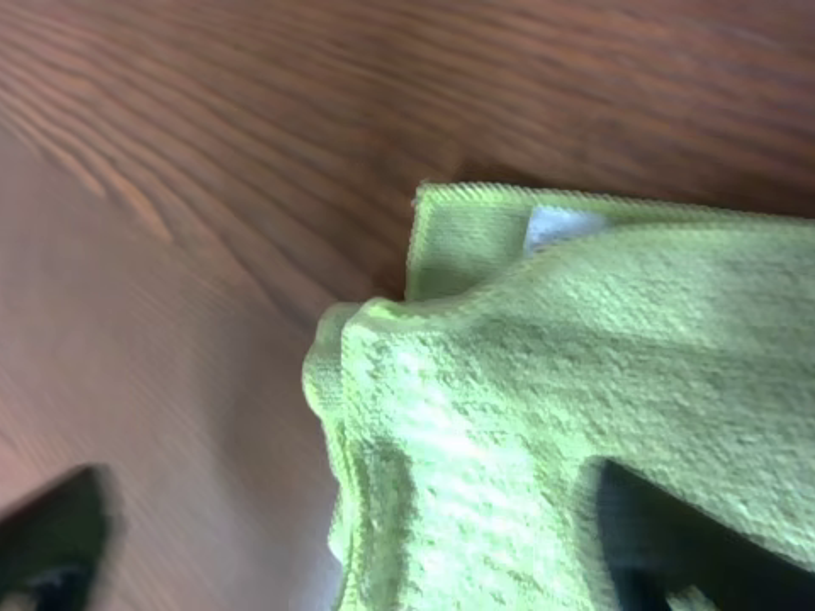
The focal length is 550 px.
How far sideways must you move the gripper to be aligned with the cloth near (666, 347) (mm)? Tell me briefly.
About 74 mm right.
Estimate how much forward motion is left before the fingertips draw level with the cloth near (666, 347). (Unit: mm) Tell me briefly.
37 mm or so.
